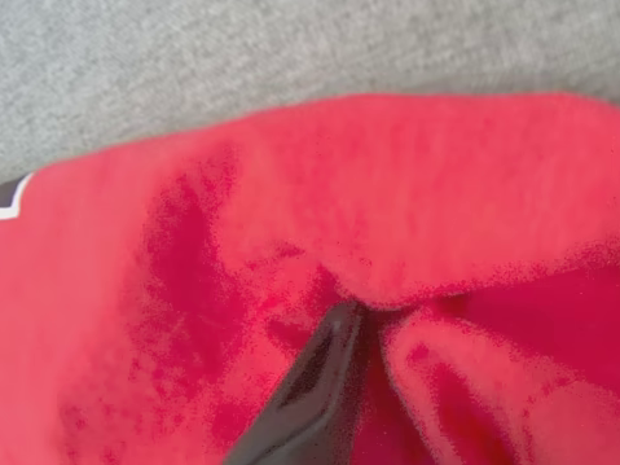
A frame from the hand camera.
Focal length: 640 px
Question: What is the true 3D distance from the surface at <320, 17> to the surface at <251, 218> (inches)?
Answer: 1.4 in

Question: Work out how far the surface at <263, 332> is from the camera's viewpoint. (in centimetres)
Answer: 12.3 cm

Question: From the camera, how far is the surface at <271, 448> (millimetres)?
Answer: 78 mm

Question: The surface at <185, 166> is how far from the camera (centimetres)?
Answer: 12.3 cm

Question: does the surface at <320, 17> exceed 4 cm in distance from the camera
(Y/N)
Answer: Y

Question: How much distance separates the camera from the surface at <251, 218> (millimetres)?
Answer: 117 mm

